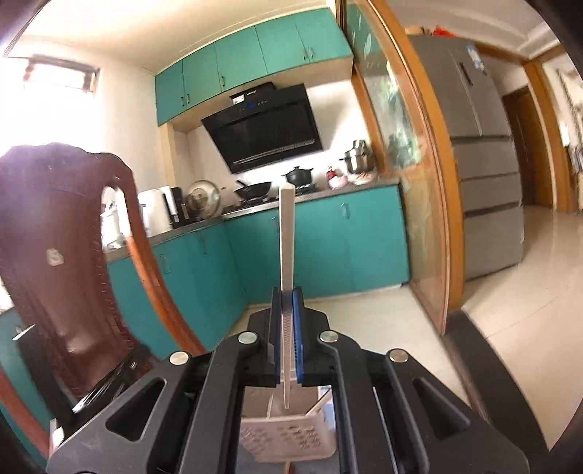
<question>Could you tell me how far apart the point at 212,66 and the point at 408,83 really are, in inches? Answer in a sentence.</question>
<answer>The segment joining the point at 212,66 and the point at 408,83 has a length of 60.9in.</answer>
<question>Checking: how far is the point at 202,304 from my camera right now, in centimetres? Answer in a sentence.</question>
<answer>Measured from the camera, the point at 202,304 is 119.0cm away.</answer>
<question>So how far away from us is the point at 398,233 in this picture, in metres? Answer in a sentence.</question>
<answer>The point at 398,233 appears at a camera distance of 1.362m.</answer>
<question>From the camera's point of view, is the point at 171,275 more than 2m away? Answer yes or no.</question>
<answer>No</answer>
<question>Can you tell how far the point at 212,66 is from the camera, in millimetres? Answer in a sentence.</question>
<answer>The camera is separated from the point at 212,66 by 1401mm.</answer>
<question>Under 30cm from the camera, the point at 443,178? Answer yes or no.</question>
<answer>No</answer>
